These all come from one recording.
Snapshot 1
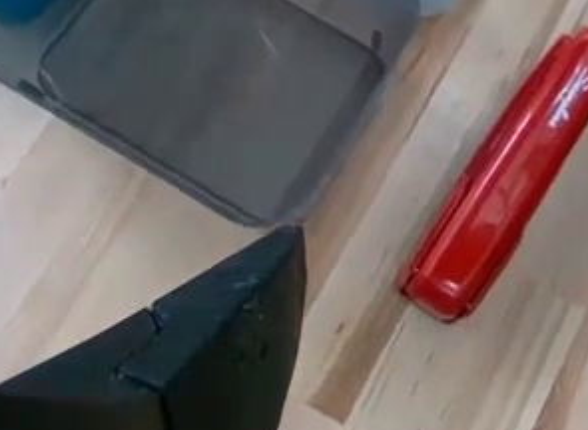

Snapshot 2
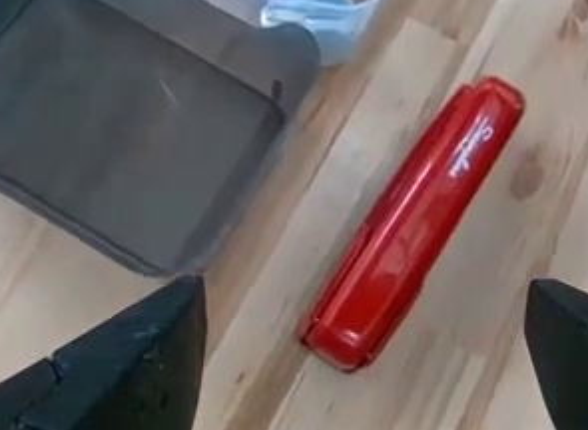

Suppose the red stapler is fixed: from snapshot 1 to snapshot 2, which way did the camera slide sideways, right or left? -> Right
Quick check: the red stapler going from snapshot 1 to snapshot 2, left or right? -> Left
